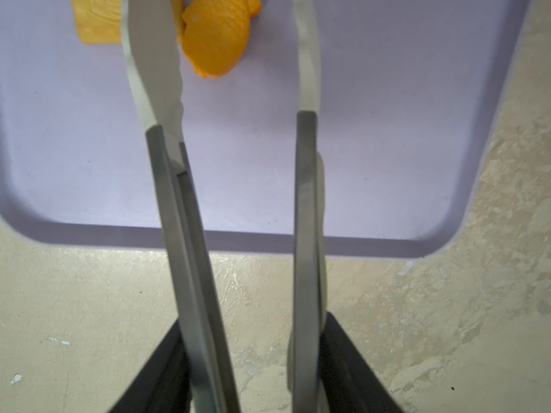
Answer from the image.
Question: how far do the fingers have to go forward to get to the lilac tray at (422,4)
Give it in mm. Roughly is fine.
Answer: 130

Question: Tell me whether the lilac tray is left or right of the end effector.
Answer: right

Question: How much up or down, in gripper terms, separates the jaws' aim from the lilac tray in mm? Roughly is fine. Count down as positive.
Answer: -102

